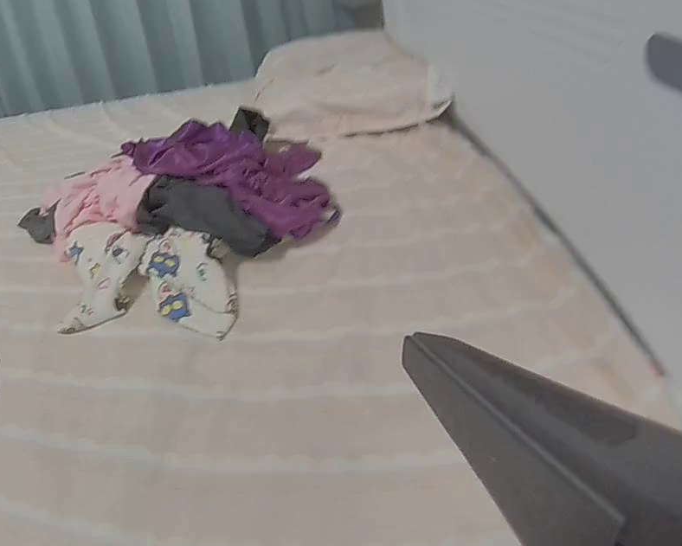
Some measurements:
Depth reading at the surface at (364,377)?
0.468 meters

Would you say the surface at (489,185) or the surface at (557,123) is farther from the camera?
the surface at (489,185)

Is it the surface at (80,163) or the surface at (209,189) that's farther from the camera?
the surface at (80,163)

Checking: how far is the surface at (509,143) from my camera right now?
0.664 meters

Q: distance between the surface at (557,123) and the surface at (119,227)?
0.603 meters

